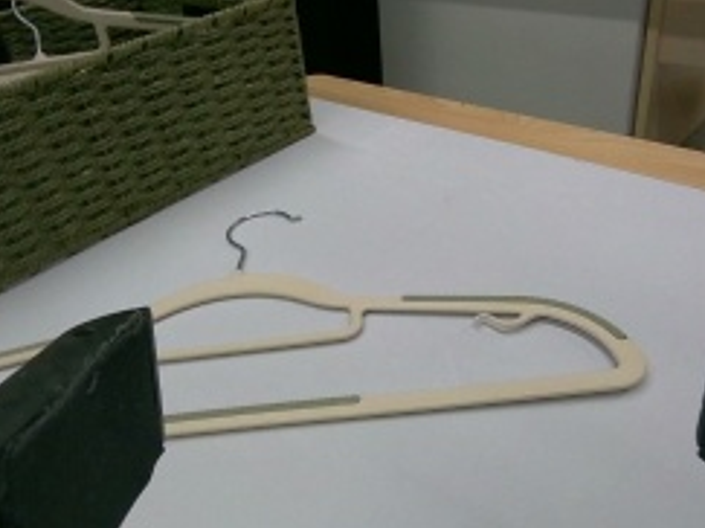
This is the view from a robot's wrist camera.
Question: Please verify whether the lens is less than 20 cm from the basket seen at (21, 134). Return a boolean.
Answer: False

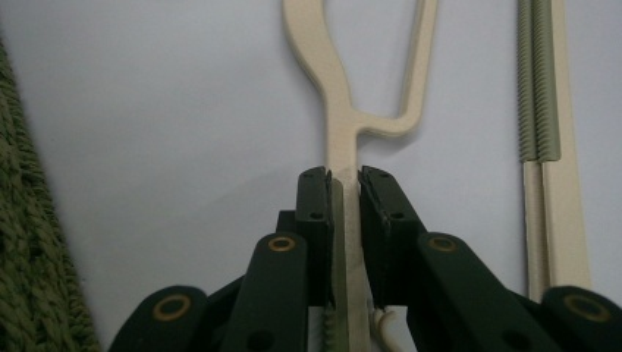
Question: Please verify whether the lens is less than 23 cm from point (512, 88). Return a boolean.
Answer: True

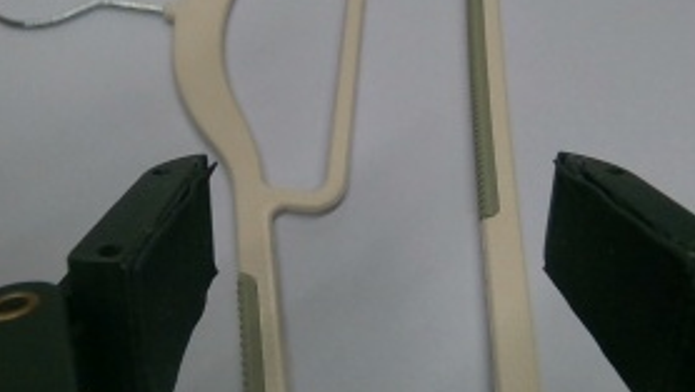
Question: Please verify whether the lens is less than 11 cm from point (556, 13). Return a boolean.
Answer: False

